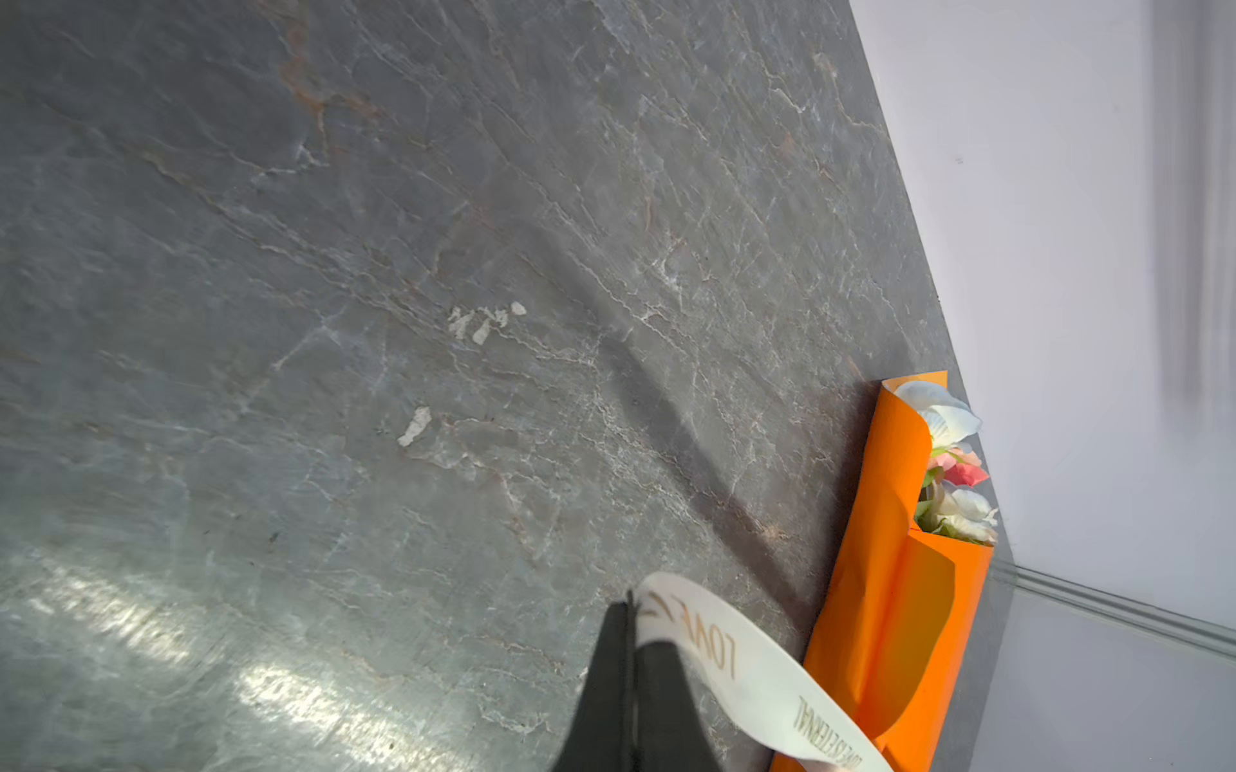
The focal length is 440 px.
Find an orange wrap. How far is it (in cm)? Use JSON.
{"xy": [886, 647], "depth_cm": 32.4}
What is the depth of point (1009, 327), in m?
0.515
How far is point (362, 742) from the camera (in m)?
0.183
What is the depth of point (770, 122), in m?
0.321
